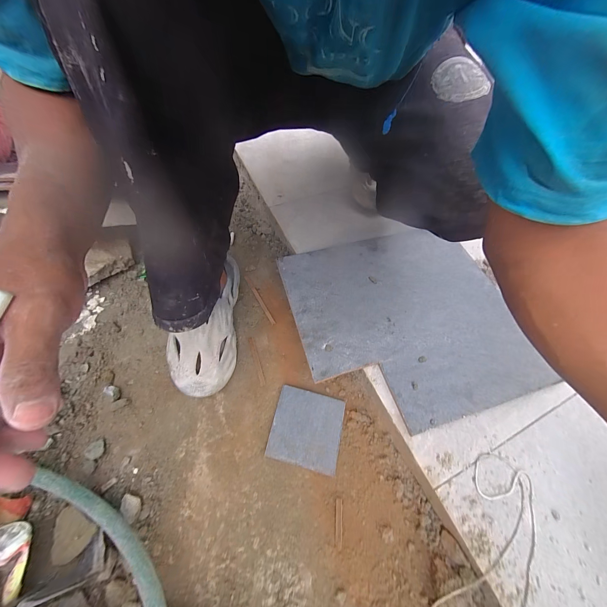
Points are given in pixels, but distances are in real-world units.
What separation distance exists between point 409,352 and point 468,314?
0.472 ft

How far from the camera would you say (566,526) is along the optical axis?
32.5 cm

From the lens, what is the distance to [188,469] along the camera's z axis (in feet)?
1.25

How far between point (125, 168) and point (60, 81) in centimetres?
10.8

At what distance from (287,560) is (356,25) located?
1.876 ft

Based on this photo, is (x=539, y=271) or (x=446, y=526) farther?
(x=446, y=526)

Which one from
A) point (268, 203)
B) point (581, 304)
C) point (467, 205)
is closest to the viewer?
point (581, 304)

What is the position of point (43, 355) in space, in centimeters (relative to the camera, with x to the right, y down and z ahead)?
(-14.2, 2.8, 13.9)

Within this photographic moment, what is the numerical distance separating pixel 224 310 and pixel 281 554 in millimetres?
359

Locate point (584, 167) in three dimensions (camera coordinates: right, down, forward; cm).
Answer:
(17.3, -8.4, 15.6)

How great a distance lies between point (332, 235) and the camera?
569 millimetres

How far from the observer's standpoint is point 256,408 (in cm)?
43.1

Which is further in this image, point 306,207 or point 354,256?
point 306,207

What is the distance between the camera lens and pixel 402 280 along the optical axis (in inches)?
19.47

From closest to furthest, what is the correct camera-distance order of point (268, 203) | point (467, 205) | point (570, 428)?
point (467, 205) → point (570, 428) → point (268, 203)

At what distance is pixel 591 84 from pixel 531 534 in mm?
465

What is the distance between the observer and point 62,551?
1.013 ft

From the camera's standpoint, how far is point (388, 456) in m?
0.40

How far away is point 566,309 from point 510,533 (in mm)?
323

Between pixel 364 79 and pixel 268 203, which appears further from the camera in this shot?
pixel 268 203

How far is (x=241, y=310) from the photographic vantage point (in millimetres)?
527

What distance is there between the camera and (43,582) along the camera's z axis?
0.30m

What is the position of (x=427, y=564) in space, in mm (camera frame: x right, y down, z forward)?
(165, 346, 338)
